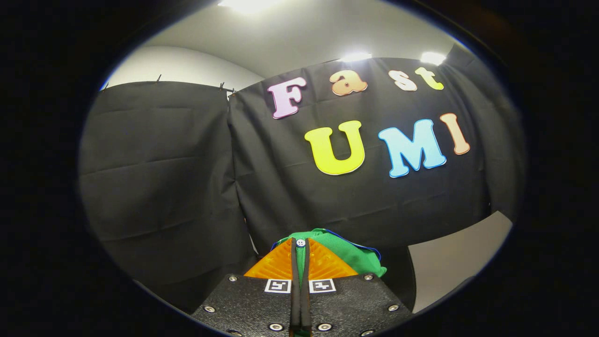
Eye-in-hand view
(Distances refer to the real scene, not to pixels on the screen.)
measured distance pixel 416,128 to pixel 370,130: 28.2 centimetres
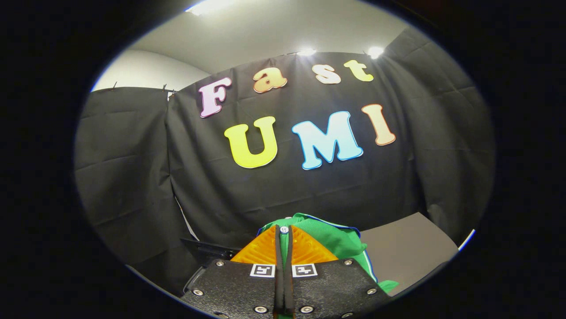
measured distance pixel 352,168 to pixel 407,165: 39.6 centimetres
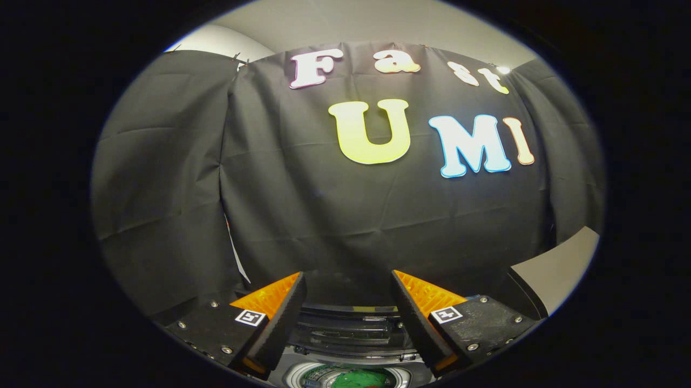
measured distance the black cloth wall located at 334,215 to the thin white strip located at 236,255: 44.0 centimetres
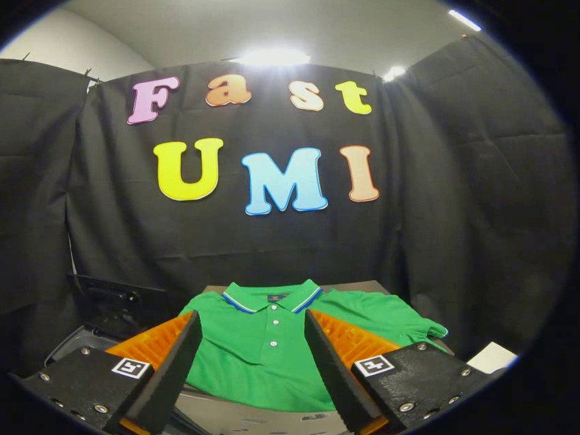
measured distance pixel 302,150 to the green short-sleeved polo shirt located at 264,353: 89.3 centimetres
